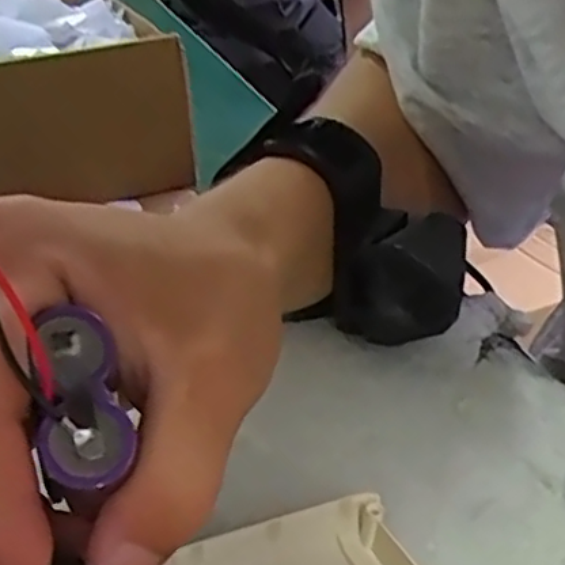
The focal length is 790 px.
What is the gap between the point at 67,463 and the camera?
14.3 centimetres

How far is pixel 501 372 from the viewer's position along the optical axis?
0.262 meters

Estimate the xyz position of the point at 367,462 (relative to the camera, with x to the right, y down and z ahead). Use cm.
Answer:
(2.5, 5.3, 22.7)

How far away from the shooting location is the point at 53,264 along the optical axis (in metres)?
0.157

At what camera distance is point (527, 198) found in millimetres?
349

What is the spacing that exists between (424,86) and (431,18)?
0.024 metres

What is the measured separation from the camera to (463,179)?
33.5 cm

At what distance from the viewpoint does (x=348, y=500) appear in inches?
7.69

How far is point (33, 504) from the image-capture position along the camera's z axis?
0.139 meters

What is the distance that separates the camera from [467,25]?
0.298m

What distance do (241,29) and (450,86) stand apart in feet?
3.225

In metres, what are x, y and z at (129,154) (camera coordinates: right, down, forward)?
(-0.068, -0.055, 0.374)

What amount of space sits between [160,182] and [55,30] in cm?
8.6

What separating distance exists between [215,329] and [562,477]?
111 millimetres

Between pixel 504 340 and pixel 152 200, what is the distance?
0.656 feet

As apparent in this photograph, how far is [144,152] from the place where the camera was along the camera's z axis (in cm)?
38.1

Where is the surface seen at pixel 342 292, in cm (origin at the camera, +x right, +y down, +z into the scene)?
(2.1, 0.5, 28.1)
